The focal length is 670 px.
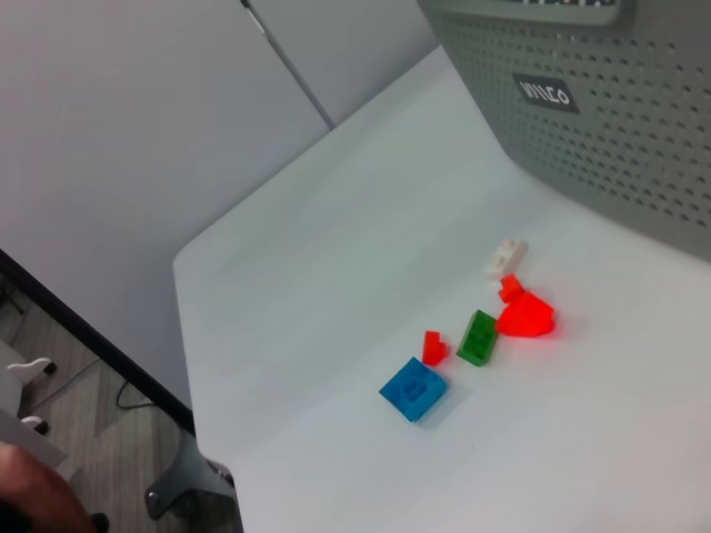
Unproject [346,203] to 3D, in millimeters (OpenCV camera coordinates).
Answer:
(-16, -65, 661)

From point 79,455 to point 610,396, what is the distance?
7.348ft

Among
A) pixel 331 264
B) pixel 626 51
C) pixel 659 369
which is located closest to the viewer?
pixel 626 51

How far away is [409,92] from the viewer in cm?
76.8

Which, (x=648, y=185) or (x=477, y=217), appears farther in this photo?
(x=477, y=217)

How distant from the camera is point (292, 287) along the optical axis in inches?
23.79

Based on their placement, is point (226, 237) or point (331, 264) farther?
point (226, 237)

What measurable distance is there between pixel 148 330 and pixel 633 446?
0.68m

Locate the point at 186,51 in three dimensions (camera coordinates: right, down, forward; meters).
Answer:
(-0.191, -0.237, 0.735)

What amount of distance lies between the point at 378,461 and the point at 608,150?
0.710 ft

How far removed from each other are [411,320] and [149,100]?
17.35 inches

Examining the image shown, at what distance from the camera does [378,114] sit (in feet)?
2.54

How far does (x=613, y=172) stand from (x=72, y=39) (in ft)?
1.86

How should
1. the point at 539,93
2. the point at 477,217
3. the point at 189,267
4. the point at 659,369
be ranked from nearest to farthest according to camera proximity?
the point at 659,369, the point at 539,93, the point at 477,217, the point at 189,267

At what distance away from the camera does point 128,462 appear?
79.55 inches

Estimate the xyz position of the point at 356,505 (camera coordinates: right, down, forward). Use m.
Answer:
(-0.003, 0.134, 0.383)

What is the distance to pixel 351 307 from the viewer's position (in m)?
0.53

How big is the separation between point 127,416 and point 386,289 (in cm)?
194.2

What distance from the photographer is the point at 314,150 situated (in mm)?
810

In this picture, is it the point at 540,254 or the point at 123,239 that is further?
the point at 123,239

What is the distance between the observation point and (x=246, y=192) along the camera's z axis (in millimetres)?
833

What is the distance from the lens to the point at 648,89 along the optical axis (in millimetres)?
292

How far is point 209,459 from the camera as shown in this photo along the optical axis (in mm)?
495
